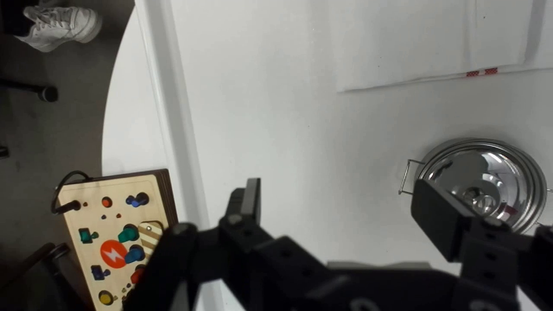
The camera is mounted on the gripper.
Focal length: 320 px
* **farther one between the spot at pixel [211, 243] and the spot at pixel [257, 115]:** The spot at pixel [257, 115].
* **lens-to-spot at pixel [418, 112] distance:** 30 cm.
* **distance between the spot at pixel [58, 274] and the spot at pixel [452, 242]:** 174 cm.
